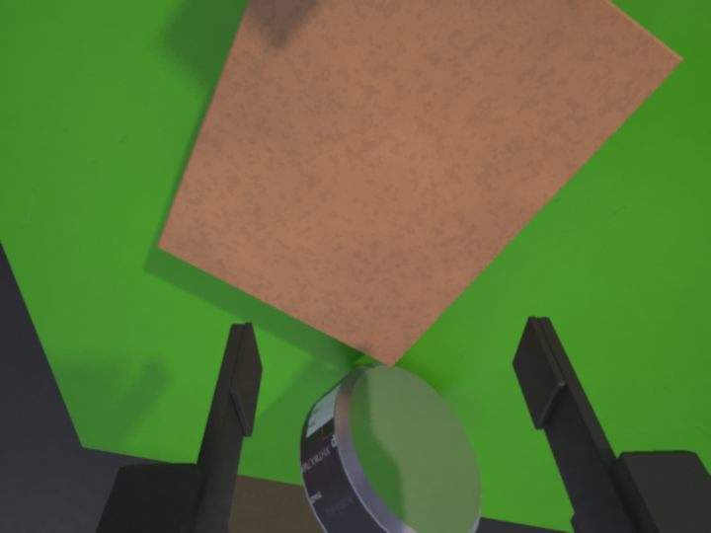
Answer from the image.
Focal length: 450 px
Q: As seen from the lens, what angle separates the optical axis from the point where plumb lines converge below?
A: approximately 34 deg
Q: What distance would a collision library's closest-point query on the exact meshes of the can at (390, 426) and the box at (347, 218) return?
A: approximately 0.012 metres
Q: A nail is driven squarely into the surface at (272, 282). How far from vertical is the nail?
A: approximately 0 deg
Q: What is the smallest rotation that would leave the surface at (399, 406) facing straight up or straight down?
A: approximately 90 deg
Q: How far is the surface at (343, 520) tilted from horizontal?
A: approximately 32 deg
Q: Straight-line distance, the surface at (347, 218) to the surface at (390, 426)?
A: approximately 0.094 metres
